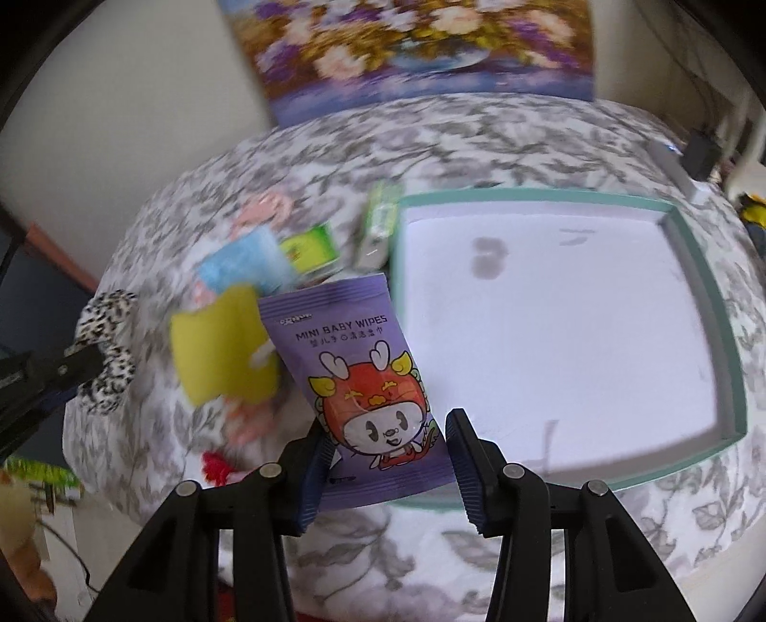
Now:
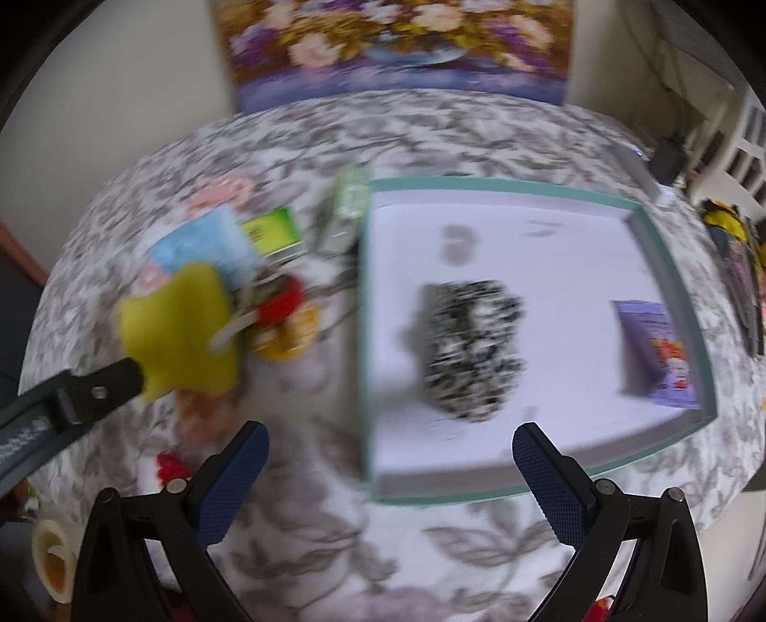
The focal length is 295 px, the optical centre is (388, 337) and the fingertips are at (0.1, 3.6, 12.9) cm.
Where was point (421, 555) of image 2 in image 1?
[437, 556]
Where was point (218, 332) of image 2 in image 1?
[260, 347]
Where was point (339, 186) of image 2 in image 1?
[370, 205]
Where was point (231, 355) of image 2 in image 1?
[272, 366]
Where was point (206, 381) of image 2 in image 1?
[249, 389]
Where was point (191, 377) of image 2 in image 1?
[237, 385]
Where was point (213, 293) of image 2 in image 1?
[255, 312]
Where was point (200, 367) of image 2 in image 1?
[244, 377]
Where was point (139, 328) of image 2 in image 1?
[189, 342]
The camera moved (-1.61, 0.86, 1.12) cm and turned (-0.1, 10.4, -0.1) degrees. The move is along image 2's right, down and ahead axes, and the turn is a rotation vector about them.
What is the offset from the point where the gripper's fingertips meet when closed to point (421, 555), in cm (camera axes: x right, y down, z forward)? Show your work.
Same point in image 1: (437, 556)
Lens distortion: too large to triangulate
Depth ≈ 14.1 cm
Right of the camera ≈ 2.0 cm
Down from the camera ≈ 13.2 cm
Offset = (right, down, depth) - fingertips = (2.0, 13.2, 14.1) - (0.1, 3.6, 12.9) = (1.9, 9.6, 1.2) cm
Would closing now pinch that exact spot? no
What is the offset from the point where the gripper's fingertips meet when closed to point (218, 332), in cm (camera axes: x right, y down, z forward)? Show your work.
Same point in image 1: (260, 347)
Lens distortion: too large to triangulate
Depth ≈ 13.6 cm
Right of the camera ≈ -8.9 cm
Down from the camera ≈ -0.2 cm
Offset = (right, down, depth) - fingertips = (-8.9, -0.2, 13.6) - (0.1, 3.6, 12.9) = (-9.0, -3.8, 0.7) cm
Would closing now pinch that exact spot? no
